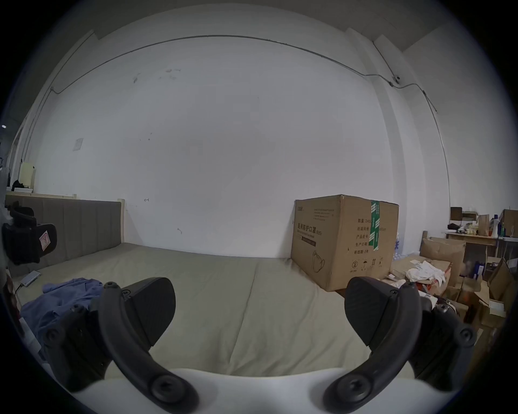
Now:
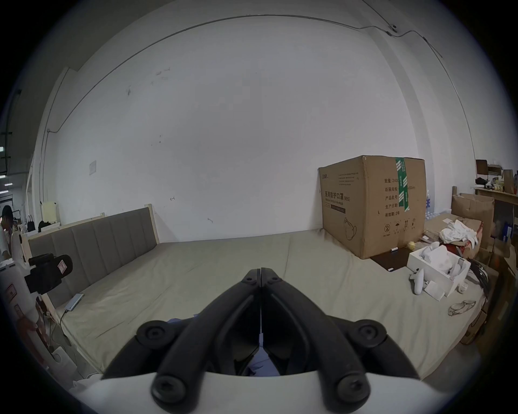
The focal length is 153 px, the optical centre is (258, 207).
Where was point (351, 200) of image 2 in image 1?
[322, 235]
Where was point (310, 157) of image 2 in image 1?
[290, 188]
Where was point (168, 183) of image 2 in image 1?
[146, 183]
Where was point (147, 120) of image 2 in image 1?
[143, 114]
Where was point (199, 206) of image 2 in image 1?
[172, 214]
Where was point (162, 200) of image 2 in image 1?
[135, 198]
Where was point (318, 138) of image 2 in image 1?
[301, 171]
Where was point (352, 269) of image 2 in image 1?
[317, 300]
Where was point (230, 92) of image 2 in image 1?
[229, 109]
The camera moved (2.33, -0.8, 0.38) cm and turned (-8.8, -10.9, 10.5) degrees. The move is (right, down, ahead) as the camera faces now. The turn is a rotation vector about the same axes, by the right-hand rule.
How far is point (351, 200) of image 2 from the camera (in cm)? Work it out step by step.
Same point in image 1: (322, 235)
Lens distortion: too large to triangulate
Depth by eye ≈ 70.9 cm
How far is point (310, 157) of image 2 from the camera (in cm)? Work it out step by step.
Same point in image 1: (290, 188)
Lens distortion: small
Corrected for the turn = (290, 188) rotated by (8.8, 10.9, -10.5) degrees = (317, 153)
Disparity in x = 317 - 310 = 7 px, too small to triangulate
Depth by eye ≈ 113.2 cm
